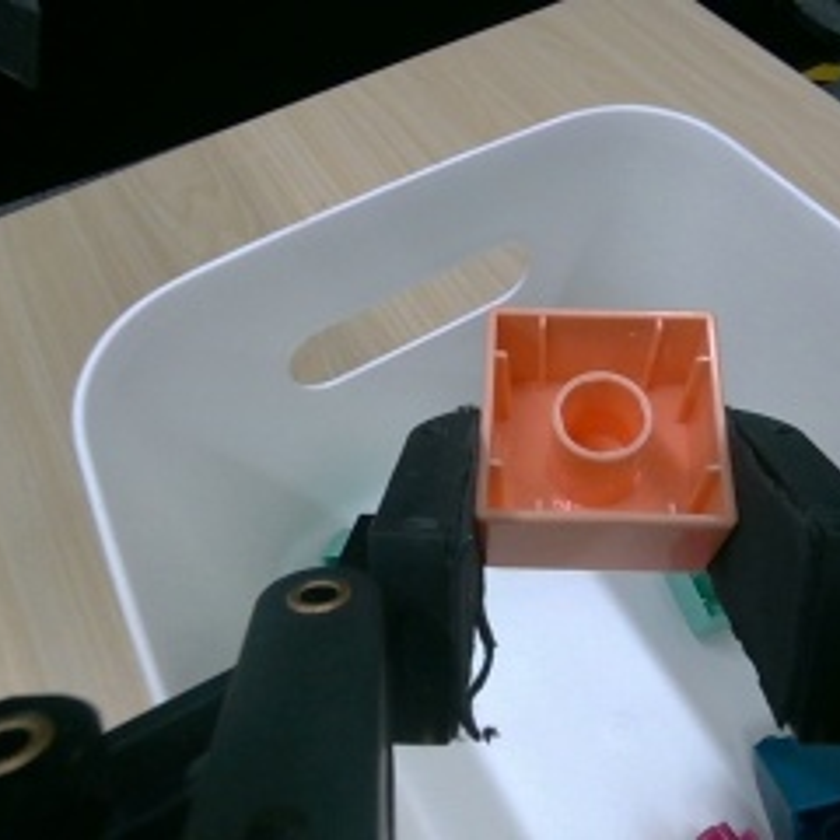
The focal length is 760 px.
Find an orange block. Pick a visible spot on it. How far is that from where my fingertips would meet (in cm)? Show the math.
Where the fingertips would meet: at (590, 464), depth: about 11.2 cm
Orange block: at (607, 470), depth: about 9.2 cm
Ahead = object depth - fingertip depth = 9.2 - 11.2 = -2.0 cm
Right of the fingertips: about 0.0 cm
Down from the fingertips: about 0.0 cm
Total distance = sqrt(ahead^2 + right^2 + down^2) = sqrt((-2.0)^2 + 0.0^2 + 0.0^2) = 2.0 cm
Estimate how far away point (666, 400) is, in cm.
10.7
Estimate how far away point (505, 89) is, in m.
0.463
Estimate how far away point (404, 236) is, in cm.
21.1
